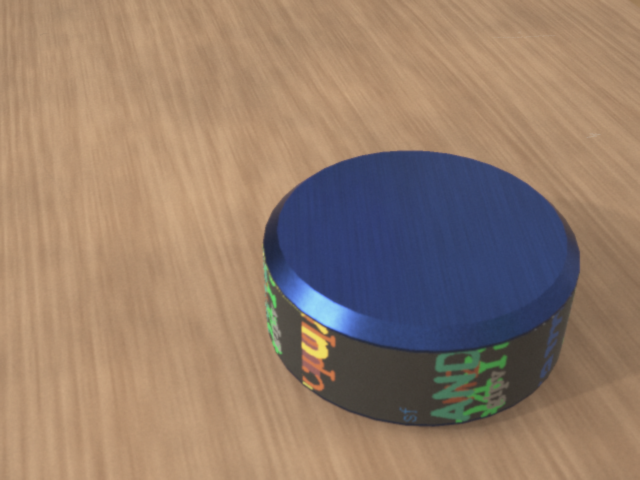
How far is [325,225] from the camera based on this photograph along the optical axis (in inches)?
9.18

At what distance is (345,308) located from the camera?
207mm

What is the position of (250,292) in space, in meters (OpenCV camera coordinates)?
(-0.021, 0.016, 0.265)

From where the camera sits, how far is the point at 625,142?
33.3 centimetres

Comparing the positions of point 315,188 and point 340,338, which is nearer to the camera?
point 340,338

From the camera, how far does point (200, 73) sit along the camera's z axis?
0.378 meters

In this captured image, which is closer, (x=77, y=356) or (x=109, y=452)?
(x=109, y=452)

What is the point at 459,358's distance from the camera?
20.4 cm

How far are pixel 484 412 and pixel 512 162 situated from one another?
0.129 meters

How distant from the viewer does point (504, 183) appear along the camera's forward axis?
24.9 cm

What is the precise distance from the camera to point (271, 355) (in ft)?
0.799

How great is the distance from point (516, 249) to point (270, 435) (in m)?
0.079

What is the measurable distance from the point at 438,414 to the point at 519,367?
2.3cm

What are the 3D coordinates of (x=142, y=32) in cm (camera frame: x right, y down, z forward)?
(-8.4, -9.8, 41.1)

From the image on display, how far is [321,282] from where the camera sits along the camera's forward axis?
21.5cm

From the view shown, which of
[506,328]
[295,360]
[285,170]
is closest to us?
[506,328]

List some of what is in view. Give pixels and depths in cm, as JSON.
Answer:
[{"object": "can", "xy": [418, 286], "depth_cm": 21.3}]

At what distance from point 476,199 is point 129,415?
11.1cm
